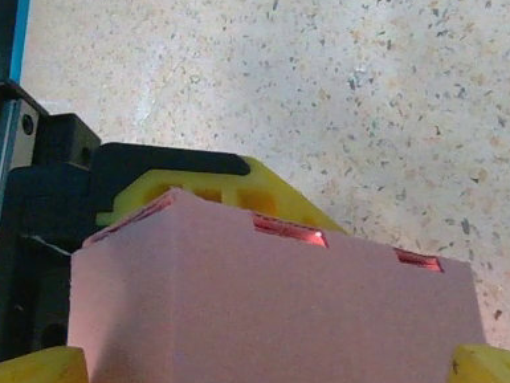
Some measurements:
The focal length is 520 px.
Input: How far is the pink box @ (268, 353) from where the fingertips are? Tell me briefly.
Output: The pink box @ (268, 353) sits 0.7 centimetres from the gripper's fingertips.
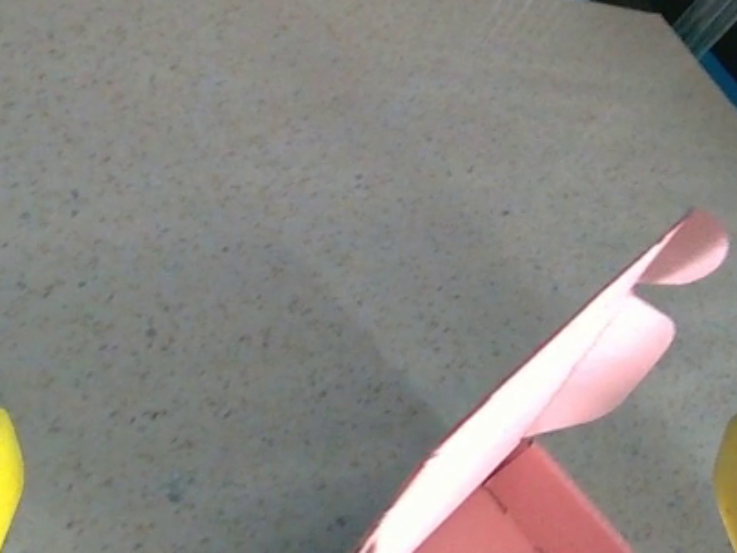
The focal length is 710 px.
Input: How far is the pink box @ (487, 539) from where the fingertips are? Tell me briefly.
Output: The pink box @ (487, 539) sits 27.1 centimetres from the gripper's fingertips.
